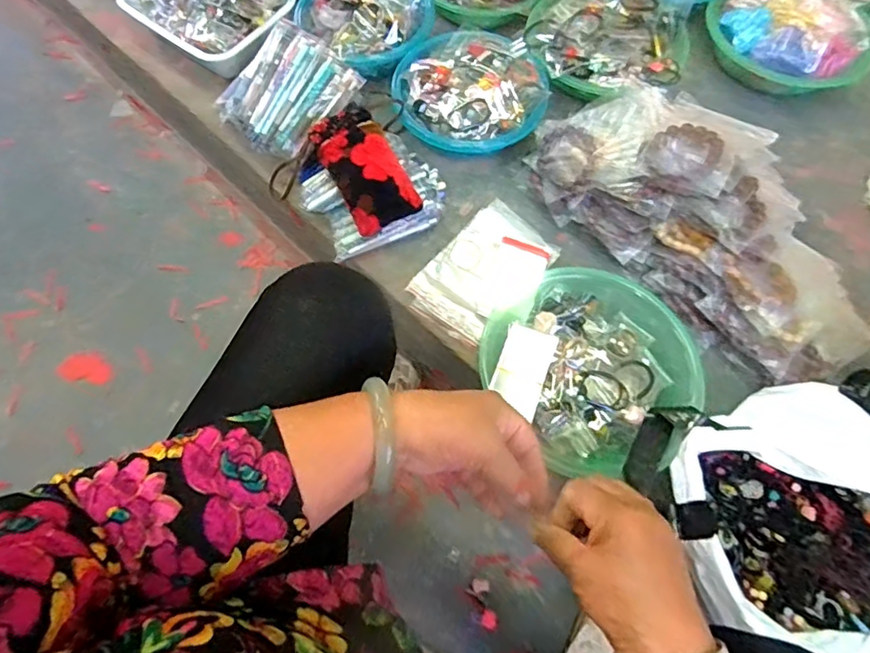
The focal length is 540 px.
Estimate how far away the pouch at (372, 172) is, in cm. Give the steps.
Edge pixels: (330, 116), (391, 224)
Physical size ≈ 17.0 cm
Apparent size = √((391 − 330)² + (224 − 116)²) = 124 px
Distance from the camera = focal length × physical size ÷ apparent size = 540 × 17.0 ÷ 124 = 74.0 cm
